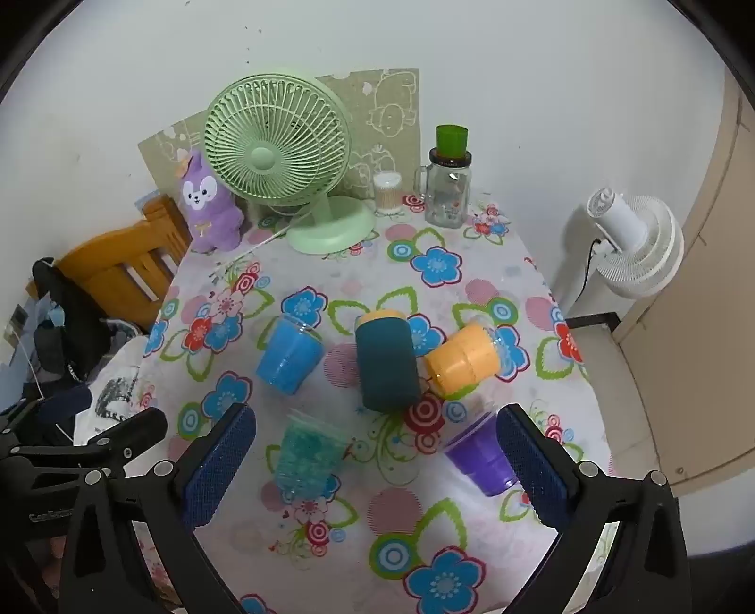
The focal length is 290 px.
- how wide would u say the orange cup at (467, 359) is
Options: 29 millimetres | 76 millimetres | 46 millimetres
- 76 millimetres
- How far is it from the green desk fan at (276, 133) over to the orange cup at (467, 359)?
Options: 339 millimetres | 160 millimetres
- 339 millimetres
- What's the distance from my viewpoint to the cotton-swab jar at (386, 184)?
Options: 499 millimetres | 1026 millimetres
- 499 millimetres
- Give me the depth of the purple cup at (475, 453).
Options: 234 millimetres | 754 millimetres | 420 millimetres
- 234 millimetres
